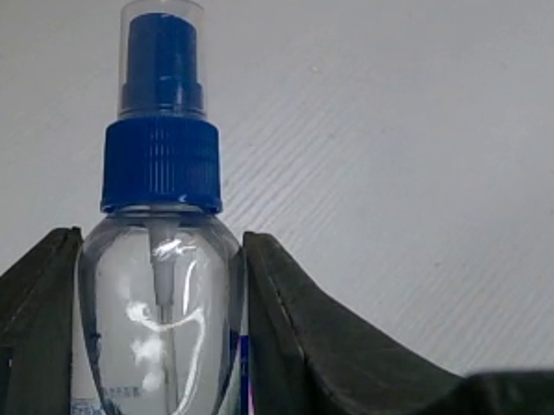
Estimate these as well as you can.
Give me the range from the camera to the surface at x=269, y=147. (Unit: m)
0.335 m, roughly.

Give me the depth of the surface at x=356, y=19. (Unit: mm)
The depth is 378 mm.

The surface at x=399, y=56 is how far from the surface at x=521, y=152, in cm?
Somewhere around 7.5 cm.

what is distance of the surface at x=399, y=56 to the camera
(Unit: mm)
It's 372 mm away.

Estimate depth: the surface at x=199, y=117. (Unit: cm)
I'd say 13.6 cm.

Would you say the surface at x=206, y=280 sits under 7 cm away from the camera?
No

